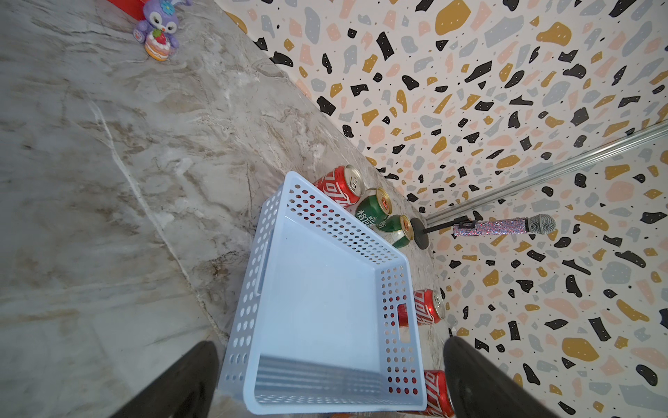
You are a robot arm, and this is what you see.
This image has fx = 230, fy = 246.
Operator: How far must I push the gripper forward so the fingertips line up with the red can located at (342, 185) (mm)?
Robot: 276 mm
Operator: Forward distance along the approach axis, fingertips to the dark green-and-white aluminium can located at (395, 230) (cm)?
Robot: 34 cm
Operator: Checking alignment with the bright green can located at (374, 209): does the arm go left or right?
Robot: Right
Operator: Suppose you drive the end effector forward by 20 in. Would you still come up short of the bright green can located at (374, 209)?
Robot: No
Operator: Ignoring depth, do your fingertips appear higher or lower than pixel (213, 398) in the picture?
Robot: Higher
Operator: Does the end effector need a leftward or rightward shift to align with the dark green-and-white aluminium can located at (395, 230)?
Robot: Right
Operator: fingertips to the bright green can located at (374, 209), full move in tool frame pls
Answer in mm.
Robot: Right by 80 mm, down by 88 mm, forward by 315 mm
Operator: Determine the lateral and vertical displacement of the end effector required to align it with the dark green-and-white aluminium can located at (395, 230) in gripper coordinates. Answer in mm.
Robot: Right by 128 mm, down by 139 mm
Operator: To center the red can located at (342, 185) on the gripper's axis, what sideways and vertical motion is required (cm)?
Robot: Right by 2 cm, down by 3 cm
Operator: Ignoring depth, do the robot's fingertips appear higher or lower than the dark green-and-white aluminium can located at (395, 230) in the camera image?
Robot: Lower
